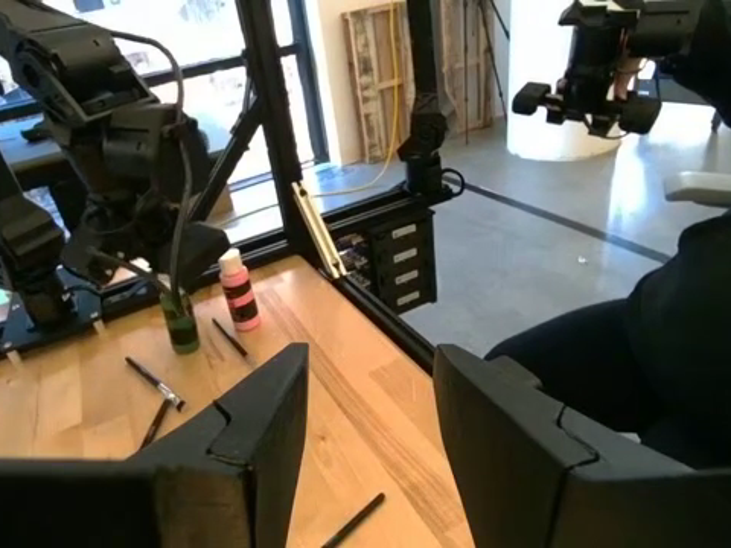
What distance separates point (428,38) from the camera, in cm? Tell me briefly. Point (428,38) is at a depth of 73.8 cm.
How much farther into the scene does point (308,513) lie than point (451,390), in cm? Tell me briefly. Point (308,513) sits deeper in the scene than point (451,390), by 28.0 cm.
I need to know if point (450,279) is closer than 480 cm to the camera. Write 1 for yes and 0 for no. 1
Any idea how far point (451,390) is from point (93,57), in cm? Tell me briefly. The Euclidean distance from point (451,390) to point (93,57) measures 41.7 cm.
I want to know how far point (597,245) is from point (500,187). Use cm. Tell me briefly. The Euclidean distance from point (597,245) to point (500,187) measures 91.1 cm.
